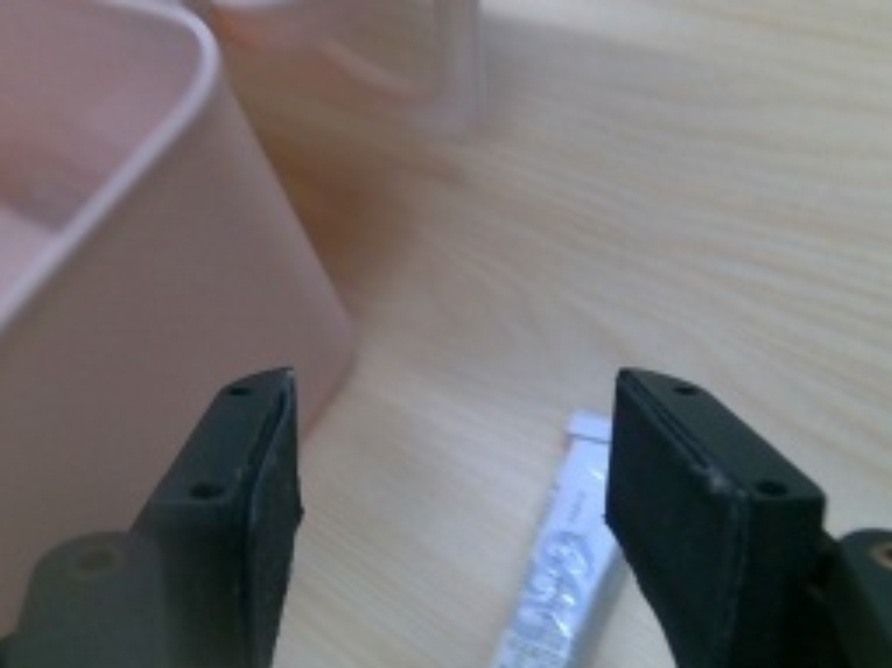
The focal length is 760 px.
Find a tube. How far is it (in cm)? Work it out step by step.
Location: (547, 634)
Edge pixels: (519, 600), (602, 629)
Apparent size = sqrt((602 - 519)^2 + (629 - 600)^2) = 88 px
Real size: about 2.3 cm
Distance = focal length * real size / apparent size = 760 * 2.3 / 88 = 19.9 cm
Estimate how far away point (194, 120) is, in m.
0.16
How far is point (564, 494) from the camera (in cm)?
21.6
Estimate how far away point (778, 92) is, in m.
0.27
